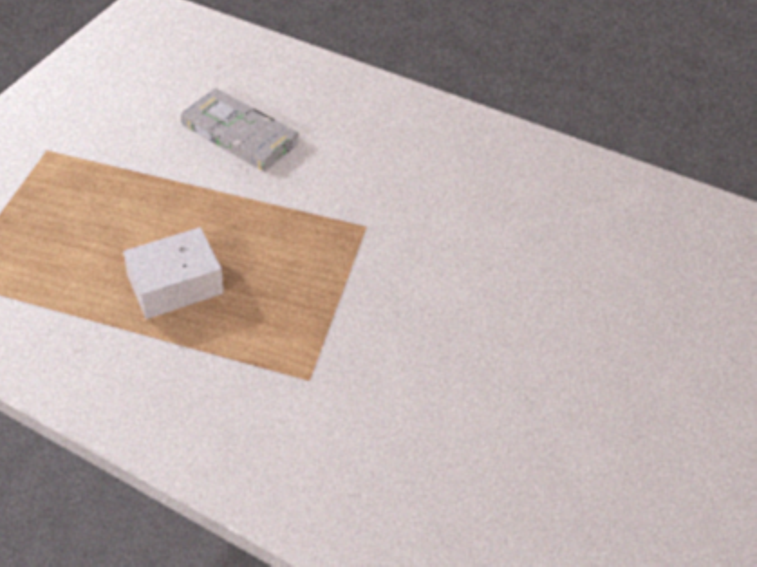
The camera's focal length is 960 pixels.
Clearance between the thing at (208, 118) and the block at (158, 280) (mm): 140
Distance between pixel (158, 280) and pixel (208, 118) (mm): 272
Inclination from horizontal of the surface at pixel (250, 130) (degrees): 0
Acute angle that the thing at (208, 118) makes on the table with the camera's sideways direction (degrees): 35
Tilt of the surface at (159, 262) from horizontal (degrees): 0
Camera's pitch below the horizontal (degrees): 50
